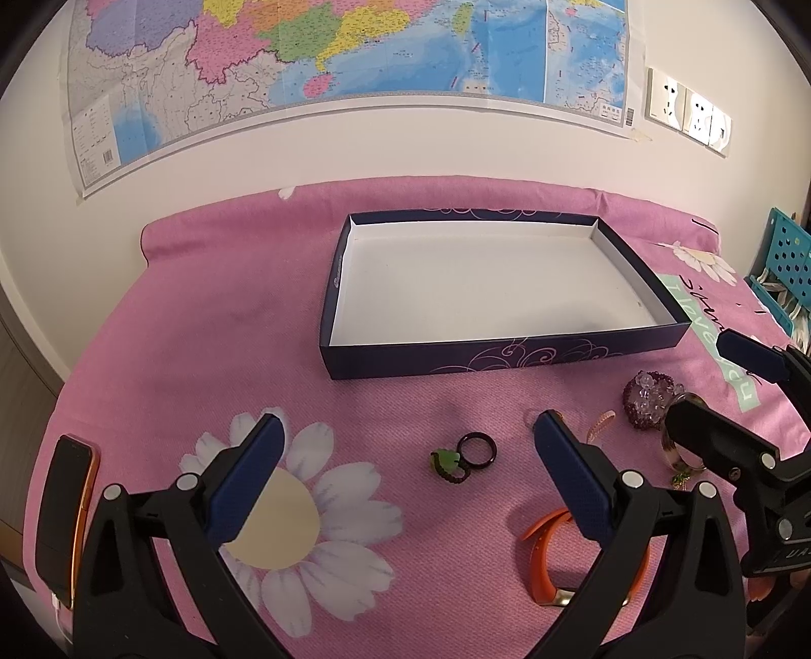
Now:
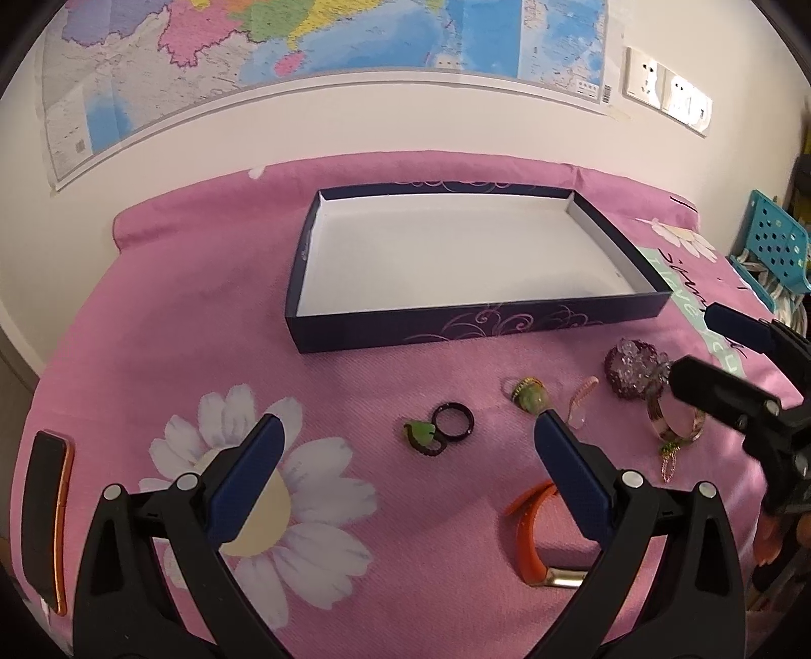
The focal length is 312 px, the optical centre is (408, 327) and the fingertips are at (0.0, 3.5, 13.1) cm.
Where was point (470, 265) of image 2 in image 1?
[497, 296]
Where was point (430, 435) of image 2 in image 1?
[455, 463]
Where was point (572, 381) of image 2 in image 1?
[590, 413]
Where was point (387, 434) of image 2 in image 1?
[414, 461]
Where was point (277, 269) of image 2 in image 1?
[309, 294]
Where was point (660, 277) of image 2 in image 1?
[679, 306]
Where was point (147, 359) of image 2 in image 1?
[177, 375]
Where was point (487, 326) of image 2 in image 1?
[512, 359]
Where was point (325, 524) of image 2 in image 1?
[352, 543]
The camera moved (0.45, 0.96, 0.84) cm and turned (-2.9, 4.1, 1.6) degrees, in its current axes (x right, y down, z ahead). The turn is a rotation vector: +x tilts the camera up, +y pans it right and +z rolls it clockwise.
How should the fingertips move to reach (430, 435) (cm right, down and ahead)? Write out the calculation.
In image 1: (455, 463)
Lens distortion: small
Corrected for the turn = (455, 463) rotated by (2.9, -4.1, -1.6) degrees = (435, 443)
Shift in y = 443 − 435 = 8 px, too small to triangulate
Depth by eye ≈ 14.4 cm
Right of the camera ≈ 1.1 cm
Down from the camera ≈ 5.2 cm
From the fingertips = (right, down, depth) − fingertips = (1.1, 5.2, 14.4) − (0.0, 3.5, 13.1) = (1.1, 1.7, 1.3) cm
Between the fingers? no
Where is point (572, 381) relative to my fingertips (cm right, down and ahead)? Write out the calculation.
In image 1: (590, 413)
Lens distortion: too large to triangulate
Depth by eye ≈ 17.3 cm
Right of the camera ≈ 10.2 cm
Down from the camera ≈ 3.4 cm
From the fingertips = (right, down, depth) − fingertips = (10.2, 3.4, 17.3) − (0.0, 3.5, 13.1) = (10.2, -0.1, 4.2) cm
Between the fingers? no
